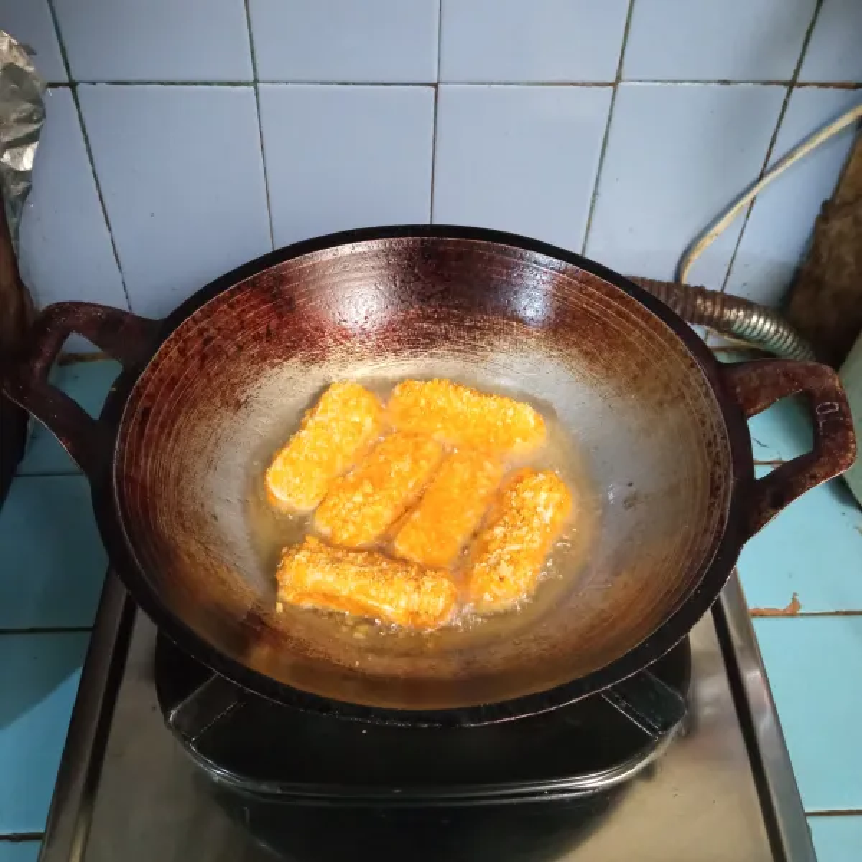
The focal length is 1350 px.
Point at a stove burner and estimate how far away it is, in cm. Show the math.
Location: (405, 752)
Edge pixels: (168, 726), (660, 752)
Size in pixels = √((660 − 168)² + (752 − 726)²) = 493 px
Physical size ≈ 25.0 cm
Depth = focal length × physical size ÷ size in pixels = 1350 × 25.0 ÷ 493 = 68.5 cm
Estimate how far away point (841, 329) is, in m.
0.94
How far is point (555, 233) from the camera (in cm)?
89.7
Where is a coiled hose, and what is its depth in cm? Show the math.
Location: (730, 316)
Edge pixels: (629, 276), (813, 352)
Size in pixels = √((813 − 629)² + (352 − 276)²) = 199 px
Physical size ≈ 13.3 cm
Depth = focal length × physical size ÷ size in pixels = 1350 × 13.3 ÷ 199 = 90.2 cm
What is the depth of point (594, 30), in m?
0.79
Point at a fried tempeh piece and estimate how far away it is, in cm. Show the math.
Location: (365, 585)
Edge pixels: (279, 568), (454, 602)
Size in pixels = √((454 − 279)² + (602 − 568)²) = 178 px
Physical size ≈ 9.1 cm
Depth = focal length × physical size ÷ size in pixels = 1350 × 9.1 ÷ 178 = 69.0 cm
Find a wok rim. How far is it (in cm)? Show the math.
Location: (453, 713)
Edge pixels: (91, 494), (740, 512)
Size in pixels = √((740 − 91)² + (512 − 494)²) = 649 px
Physical size ≈ 29.8 cm
Depth = focal length × physical size ÷ size in pixels = 1350 × 29.8 ÷ 649 = 62.0 cm
